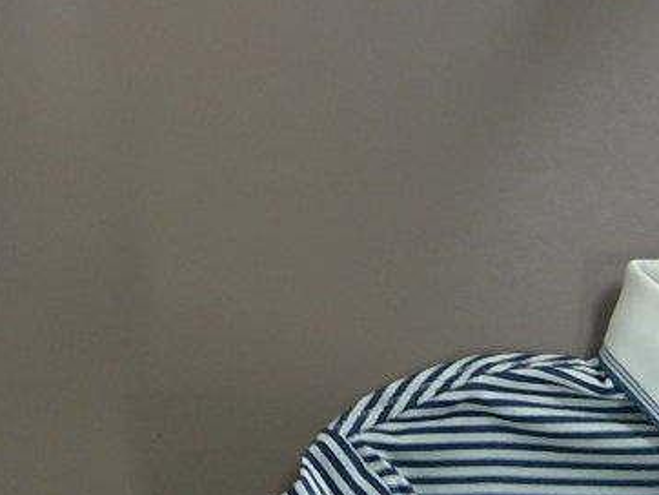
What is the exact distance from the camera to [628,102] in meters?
0.372

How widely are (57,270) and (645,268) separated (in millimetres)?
231

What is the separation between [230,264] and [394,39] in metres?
0.127

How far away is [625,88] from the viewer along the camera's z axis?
37.4 centimetres

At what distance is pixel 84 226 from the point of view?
0.337 metres

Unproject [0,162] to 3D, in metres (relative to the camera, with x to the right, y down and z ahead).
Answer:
(-0.137, -0.035, 0.345)

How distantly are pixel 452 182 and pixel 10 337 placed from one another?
0.614ft

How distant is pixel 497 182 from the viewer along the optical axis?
1.164 feet

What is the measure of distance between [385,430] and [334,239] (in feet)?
0.257

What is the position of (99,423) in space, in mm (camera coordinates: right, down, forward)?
(-85, 65, 311)

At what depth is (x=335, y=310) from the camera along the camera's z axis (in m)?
0.332

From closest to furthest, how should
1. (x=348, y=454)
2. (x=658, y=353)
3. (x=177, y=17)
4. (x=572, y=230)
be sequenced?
(x=348, y=454) < (x=658, y=353) < (x=572, y=230) < (x=177, y=17)

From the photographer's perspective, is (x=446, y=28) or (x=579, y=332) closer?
(x=579, y=332)

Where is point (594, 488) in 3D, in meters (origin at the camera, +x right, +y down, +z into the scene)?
(0.095, 0.087, 0.312)

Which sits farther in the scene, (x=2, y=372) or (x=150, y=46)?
(x=150, y=46)

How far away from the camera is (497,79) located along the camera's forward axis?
0.372 m

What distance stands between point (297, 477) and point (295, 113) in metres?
0.150

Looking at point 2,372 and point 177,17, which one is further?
point 177,17

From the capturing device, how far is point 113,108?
0.356m

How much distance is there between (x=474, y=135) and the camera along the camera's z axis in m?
0.362

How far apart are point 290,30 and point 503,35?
0.311ft

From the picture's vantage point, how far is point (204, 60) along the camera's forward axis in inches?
14.44

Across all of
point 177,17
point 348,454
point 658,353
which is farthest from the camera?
point 177,17
